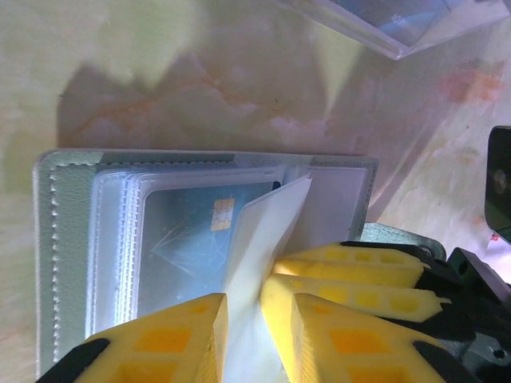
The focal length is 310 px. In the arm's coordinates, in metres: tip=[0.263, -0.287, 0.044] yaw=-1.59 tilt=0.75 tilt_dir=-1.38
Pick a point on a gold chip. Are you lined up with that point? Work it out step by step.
Gold chip: pixel (223, 215)
Where the gripper would land, going straight down: (235, 271)
Offset right in the picture ~ 0.001 m
Offset up in the picture ~ 0.019 m
Picture right, in the arm's axes = (cos(yaw), sin(yaw)) = (cos(-1.59), sin(-1.59)) = (-0.019, -1.000)
Picture up, in the arm's axes = (-sin(yaw), cos(yaw)) = (1.000, -0.019)
Move = offset right * picture right + offset up * picture up = 0.001 * (-0.019, -1.000) + 0.019 * (1.000, -0.019) = (0.019, -0.001) m
Goal = tip + move = (0.263, -0.287) + (0.019, -0.001) = (0.282, -0.288) m
Distance to move = sqrt(0.019**2 + (-0.001)**2) = 0.019 m
Lined up (within 0.02 m)? 0.019 < 0.02, so yes
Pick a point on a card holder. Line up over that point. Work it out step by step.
Card holder: pixel (68, 240)
Where the gripper would land, going straight down: (235, 271)
Offset right in the picture ~ -0.042 m
Offset up in the picture ~ 0.023 m
Picture right, in the arm's axes = (cos(yaw), sin(yaw)) = (cos(-1.59), sin(-1.59)) = (-0.019, -1.000)
Picture up, in the arm's axes = (-sin(yaw), cos(yaw)) = (1.000, -0.019)
Move = offset right * picture right + offset up * picture up = -0.042 * (-0.019, -1.000) + 0.023 * (1.000, -0.019) = (0.024, 0.042) m
Goal = tip + move = (0.263, -0.287) + (0.024, 0.042) = (0.287, -0.245) m
Distance to move = sqrt(0.024**2 + 0.042**2) = 0.048 m
Already lined up (within 0.02 m)? 0.048 >= 0.02, so no
